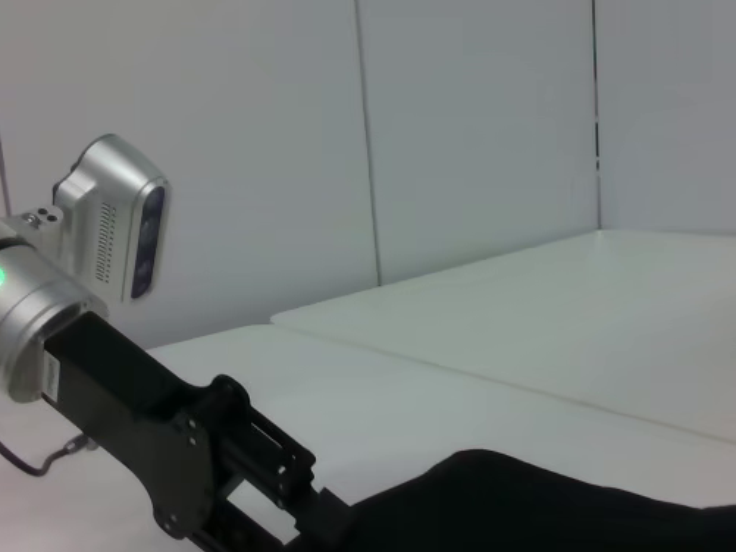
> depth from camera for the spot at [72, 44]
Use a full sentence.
Looking through the camera, the spot at [72, 44] is about 84.7 centimeters away.
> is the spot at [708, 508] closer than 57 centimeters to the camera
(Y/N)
Y
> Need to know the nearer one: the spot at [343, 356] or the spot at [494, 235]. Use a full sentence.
In this photo, of the spot at [343, 356] and the spot at [494, 235], the one closer to the camera is the spot at [343, 356].
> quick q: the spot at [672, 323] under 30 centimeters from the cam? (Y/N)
N
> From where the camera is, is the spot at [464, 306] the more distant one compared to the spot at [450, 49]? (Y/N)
N
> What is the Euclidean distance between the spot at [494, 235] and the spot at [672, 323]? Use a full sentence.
The distance from the spot at [494, 235] to the spot at [672, 323] is 43.1 centimeters.
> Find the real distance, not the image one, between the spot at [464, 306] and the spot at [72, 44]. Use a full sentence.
The actual distance between the spot at [464, 306] and the spot at [72, 44] is close to 46.1 centimeters.
